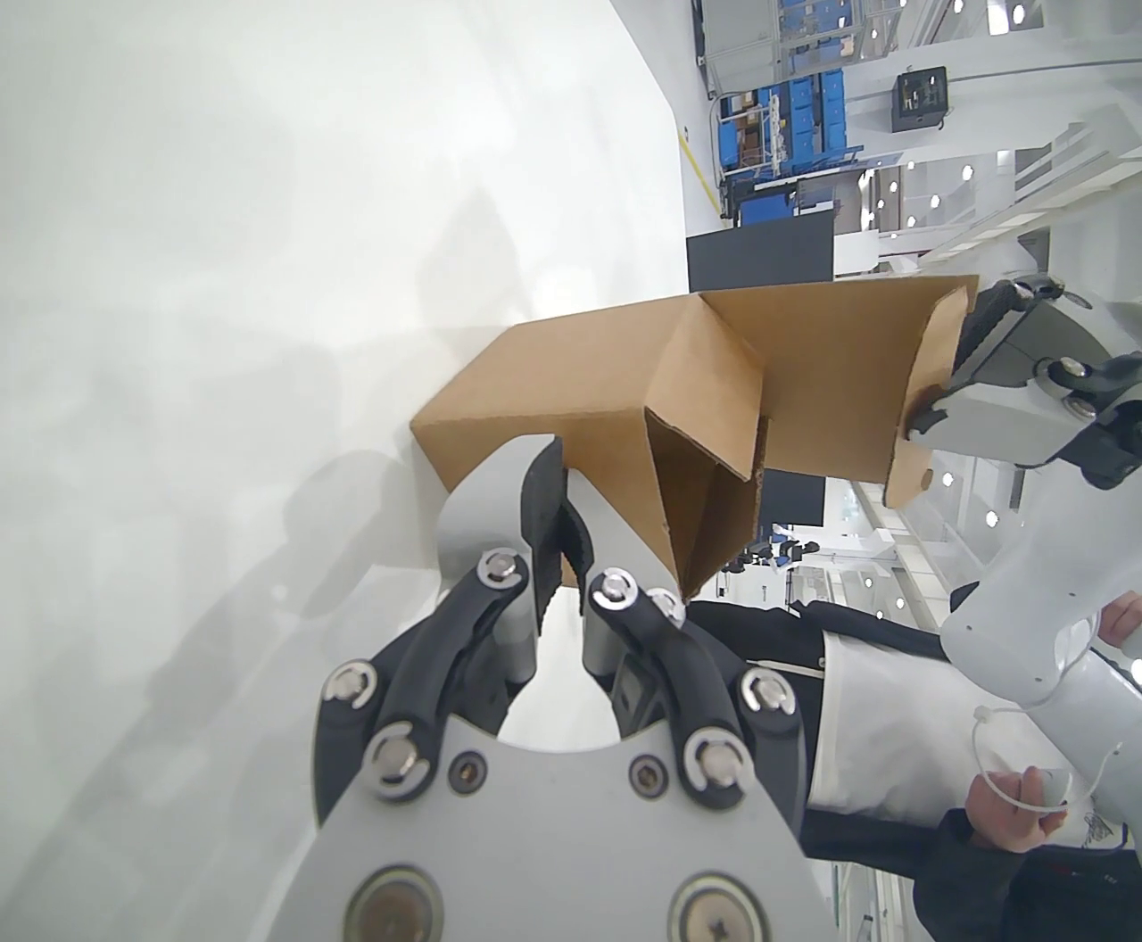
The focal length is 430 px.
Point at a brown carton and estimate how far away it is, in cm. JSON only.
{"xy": [672, 400], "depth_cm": 12.5}
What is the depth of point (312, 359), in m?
0.115
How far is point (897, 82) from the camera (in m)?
4.695
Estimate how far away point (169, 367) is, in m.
0.086
